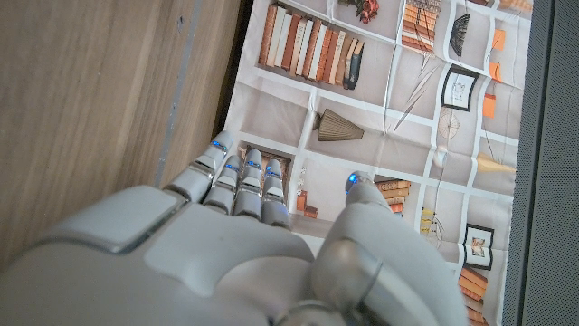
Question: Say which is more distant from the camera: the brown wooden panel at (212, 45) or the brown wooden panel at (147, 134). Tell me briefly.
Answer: The brown wooden panel at (212, 45), I'd say.

